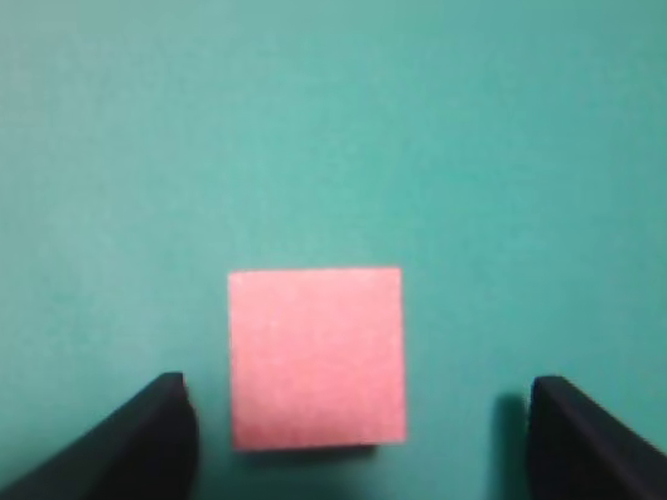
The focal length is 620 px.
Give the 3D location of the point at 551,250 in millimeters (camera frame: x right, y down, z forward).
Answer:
(50, 0, 139)

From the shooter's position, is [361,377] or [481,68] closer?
[361,377]

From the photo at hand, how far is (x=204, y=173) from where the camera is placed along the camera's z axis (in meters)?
0.135

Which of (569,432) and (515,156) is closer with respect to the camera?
(569,432)

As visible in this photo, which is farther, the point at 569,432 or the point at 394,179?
the point at 394,179

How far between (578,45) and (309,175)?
7.0 cm

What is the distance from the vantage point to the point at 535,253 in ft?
0.456

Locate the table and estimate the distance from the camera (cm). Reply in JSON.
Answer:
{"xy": [525, 142], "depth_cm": 14.0}

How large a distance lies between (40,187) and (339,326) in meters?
0.072

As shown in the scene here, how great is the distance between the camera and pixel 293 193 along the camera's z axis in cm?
13.6

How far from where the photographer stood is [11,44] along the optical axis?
134 millimetres

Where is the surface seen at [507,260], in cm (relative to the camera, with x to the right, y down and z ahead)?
(3.9, 0.2, 13.9)

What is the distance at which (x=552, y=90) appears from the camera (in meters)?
0.141

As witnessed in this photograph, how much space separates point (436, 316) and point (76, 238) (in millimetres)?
79

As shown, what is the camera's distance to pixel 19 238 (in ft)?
0.435

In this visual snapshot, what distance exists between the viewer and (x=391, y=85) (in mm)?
139

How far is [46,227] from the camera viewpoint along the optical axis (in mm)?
133

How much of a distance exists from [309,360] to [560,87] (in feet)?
0.287
